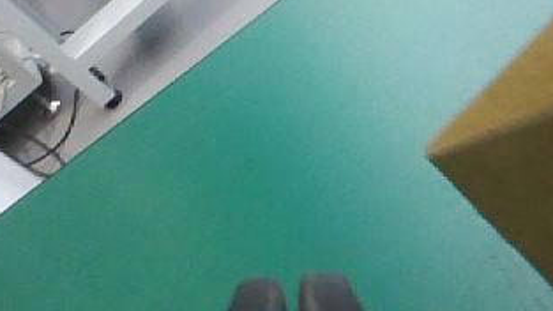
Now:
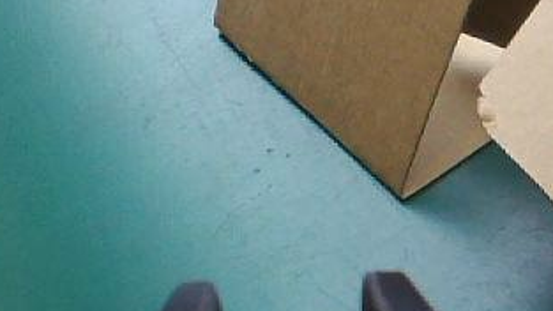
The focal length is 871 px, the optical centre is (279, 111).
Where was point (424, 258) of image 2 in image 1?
out of view
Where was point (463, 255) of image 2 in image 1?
out of view
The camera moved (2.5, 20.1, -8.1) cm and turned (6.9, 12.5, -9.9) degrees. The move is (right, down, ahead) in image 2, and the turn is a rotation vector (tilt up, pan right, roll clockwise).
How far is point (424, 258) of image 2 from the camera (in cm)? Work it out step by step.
Match in image 1: out of view, so can't triangulate
Depth ≈ 35.7 cm
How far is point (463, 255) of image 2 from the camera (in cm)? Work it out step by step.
Match in image 1: out of view, so can't triangulate
Depth ≈ 35.3 cm
